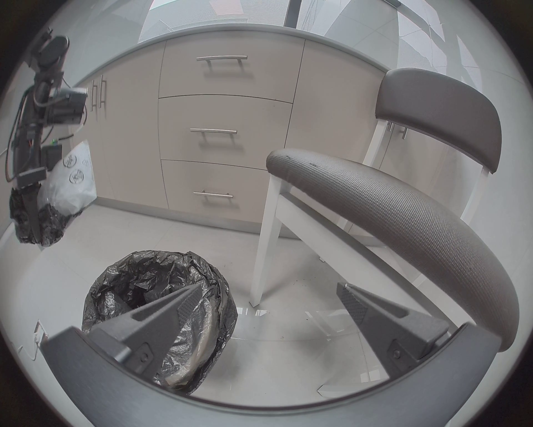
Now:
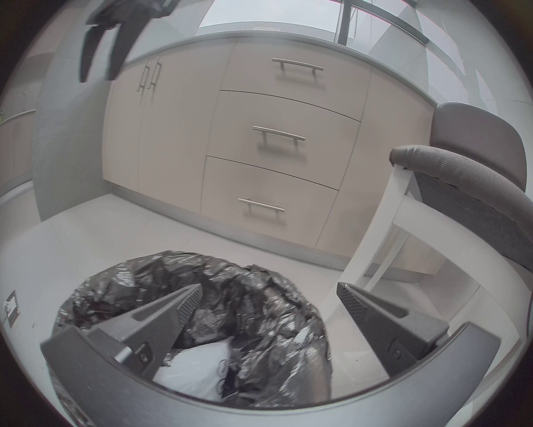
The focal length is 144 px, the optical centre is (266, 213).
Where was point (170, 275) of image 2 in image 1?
[138, 265]
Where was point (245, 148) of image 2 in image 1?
[190, 148]
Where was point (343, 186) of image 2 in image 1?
hidden
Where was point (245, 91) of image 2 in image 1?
[180, 95]
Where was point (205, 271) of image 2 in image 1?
[157, 260]
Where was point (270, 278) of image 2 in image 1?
[191, 260]
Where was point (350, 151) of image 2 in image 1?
[285, 134]
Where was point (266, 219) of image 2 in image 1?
[222, 205]
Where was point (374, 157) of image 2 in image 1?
[311, 136]
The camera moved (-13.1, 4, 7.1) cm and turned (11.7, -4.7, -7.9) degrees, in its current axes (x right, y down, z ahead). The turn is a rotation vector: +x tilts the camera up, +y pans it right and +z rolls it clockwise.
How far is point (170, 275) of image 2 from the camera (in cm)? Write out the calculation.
Match in image 1: (138, 265)
Lens distortion: too large to triangulate
Depth by eye ≈ 13.5 cm
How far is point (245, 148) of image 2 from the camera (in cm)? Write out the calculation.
Match in image 1: (190, 148)
Lens distortion: too large to triangulate
Depth by eye ≈ 41.9 cm
